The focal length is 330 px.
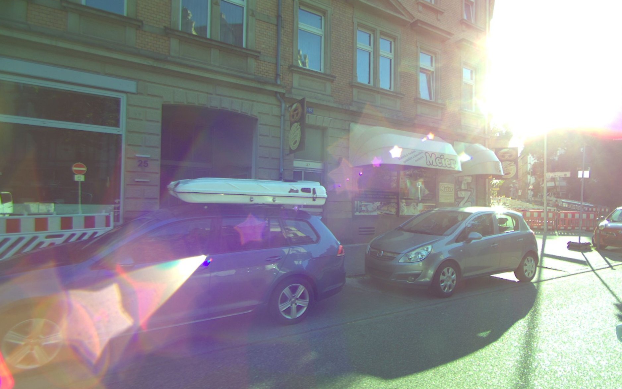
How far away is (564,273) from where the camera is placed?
24.2 ft

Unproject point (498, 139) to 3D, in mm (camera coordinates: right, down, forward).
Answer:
(8818, -2482, 15245)

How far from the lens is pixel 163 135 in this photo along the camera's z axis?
12.1 m

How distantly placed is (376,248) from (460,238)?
1.50 meters

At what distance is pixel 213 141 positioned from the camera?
1281 centimetres

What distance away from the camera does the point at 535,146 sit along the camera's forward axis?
57890 millimetres

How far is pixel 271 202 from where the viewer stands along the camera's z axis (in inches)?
165

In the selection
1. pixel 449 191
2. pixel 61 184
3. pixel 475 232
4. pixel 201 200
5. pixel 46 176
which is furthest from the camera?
pixel 449 191

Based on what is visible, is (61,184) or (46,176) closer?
(61,184)

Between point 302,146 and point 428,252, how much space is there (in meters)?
4.75

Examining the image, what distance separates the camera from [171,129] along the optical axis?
12.9 meters

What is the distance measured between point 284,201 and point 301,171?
606 centimetres

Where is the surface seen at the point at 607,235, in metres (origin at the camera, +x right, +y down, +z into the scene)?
(10.21, 1.37, 11.09)

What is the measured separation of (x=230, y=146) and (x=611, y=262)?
11.8 meters

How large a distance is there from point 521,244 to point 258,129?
6.98 m

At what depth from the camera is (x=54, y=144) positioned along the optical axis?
11.2 meters

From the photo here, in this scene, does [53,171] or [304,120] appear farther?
[53,171]

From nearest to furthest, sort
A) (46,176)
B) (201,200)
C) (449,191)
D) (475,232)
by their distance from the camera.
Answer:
(201,200) < (475,232) < (46,176) < (449,191)

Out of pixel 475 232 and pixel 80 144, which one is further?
pixel 80 144

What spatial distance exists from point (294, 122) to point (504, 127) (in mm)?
11367

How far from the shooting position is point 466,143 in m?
13.3

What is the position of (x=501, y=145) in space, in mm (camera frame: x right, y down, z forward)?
(8753, -2172, 14908)

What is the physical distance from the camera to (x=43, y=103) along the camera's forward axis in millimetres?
9172
